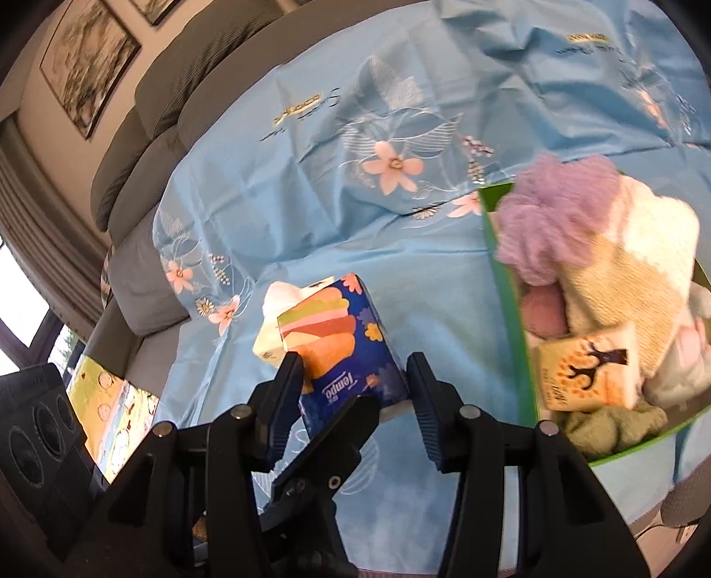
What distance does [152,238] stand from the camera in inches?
24.05

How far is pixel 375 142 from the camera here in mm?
376

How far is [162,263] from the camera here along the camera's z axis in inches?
23.47

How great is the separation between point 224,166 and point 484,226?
47.0 centimetres

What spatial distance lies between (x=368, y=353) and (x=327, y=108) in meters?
0.391

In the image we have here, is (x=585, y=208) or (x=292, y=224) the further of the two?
(x=292, y=224)

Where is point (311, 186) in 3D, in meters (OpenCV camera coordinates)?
(-0.073, -0.169, 0.430)

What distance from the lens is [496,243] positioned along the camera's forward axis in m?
0.207

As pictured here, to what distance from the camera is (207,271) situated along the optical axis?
60.6 cm

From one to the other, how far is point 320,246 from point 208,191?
27.2 centimetres

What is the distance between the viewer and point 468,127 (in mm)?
335

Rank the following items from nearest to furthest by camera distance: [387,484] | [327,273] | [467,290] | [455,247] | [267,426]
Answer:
[267,426] → [387,484] → [467,290] → [455,247] → [327,273]

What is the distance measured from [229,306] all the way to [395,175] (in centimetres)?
49.4

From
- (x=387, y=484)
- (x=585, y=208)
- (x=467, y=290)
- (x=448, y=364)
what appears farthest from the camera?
(x=467, y=290)

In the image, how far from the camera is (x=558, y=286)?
0.183 meters

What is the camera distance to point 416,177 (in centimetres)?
40.0

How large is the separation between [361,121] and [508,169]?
253 millimetres

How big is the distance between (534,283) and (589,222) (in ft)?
0.196

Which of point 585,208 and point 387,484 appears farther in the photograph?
point 387,484

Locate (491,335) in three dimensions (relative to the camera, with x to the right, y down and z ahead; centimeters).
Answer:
(12.8, 4.4, 23.5)

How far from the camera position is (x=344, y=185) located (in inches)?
16.45

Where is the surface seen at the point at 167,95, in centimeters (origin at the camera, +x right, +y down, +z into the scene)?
(-55.4, -56.9, 51.4)

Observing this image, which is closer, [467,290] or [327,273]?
[467,290]
